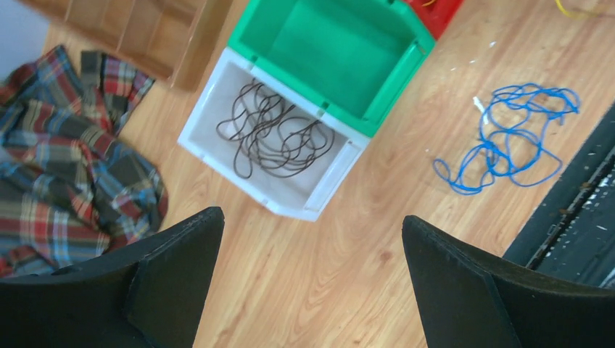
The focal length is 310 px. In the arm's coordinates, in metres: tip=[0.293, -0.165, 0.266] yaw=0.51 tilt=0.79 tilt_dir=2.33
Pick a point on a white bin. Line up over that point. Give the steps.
White bin: pixel (295, 197)
Where the gripper would land: (363, 170)
Error right in the image: about -0.080 m
Error up in the image: about -0.034 m
Image right, in the arm's axes = (cos(yaw), sin(yaw)) = (cos(0.51), sin(0.51)) = (0.873, 0.488)
Image up, in the arm's axes = (-sin(yaw), cos(yaw)) = (-0.488, 0.873)
Move = error right * image right + error up * image up = -0.080 * (0.873, 0.488) + (-0.034) * (-0.488, 0.873) = (-0.053, -0.069) m
New position = tip + move = (0.293, -0.165) + (-0.053, -0.069) = (0.240, -0.234) m
Distance to move = sqrt((-0.053)^2 + (-0.069)^2) = 0.087 m
Lined up to begin with (within 0.02 m)? 0.087 >= 0.02, so no
